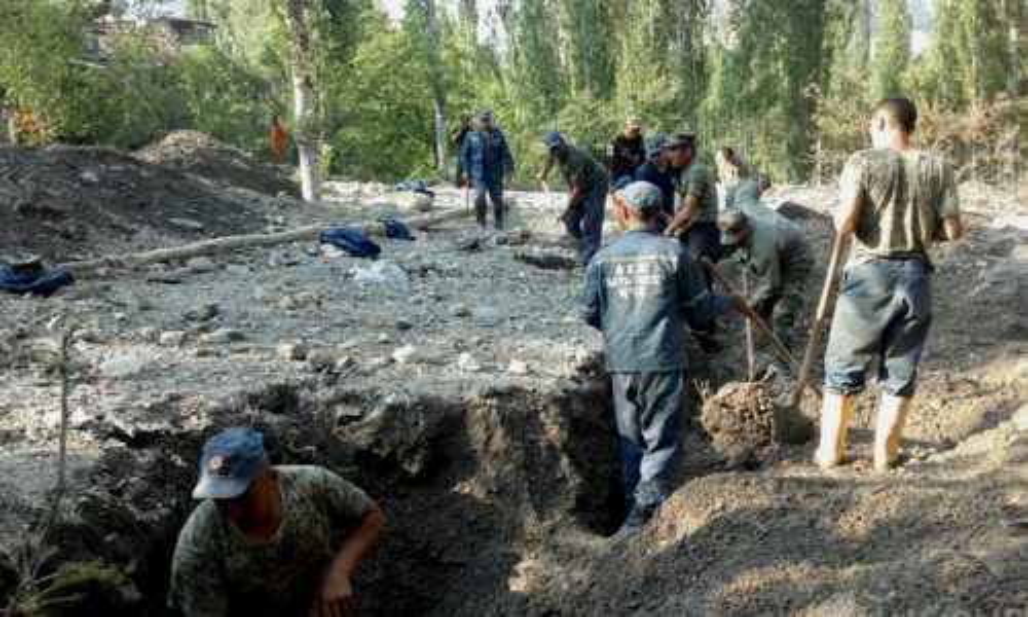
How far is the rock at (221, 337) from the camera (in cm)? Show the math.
Endpoints: (201, 338), (243, 332)
True size ≈ 27.0 cm
Apparent size = √((243 - 201)² + (338 - 332)²) = 42 px
Focal length ≈ 890 px
Distance = focal length × true size / apparent size = 890 × 27.0 / 42 = 572.1 cm
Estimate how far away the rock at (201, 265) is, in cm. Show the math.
Endpoints: (185, 265), (216, 265)
True size ≈ 29.0 cm
Apparent size = 216 - 185 = 31 px
Distance = focal length × true size / apparent size = 890 × 29.0 / 31 = 832.6 cm
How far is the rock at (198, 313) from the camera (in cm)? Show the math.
Endpoints: (184, 317), (218, 307)
True size ≈ 25.2 cm
Apparent size = √((218 - 184)² + (317 - 307)²) = 35 px
Distance = focal length × true size / apparent size = 890 × 25.2 / 35 = 640.8 cm
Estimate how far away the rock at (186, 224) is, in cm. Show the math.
Endpoints: (169, 218), (204, 229)
True size ≈ 40.2 cm
Apparent size = √((204 - 169)² + (229 - 218)²) = 37 px
Distance = focal length × true size / apparent size = 890 × 40.2 / 37 = 967.0 cm
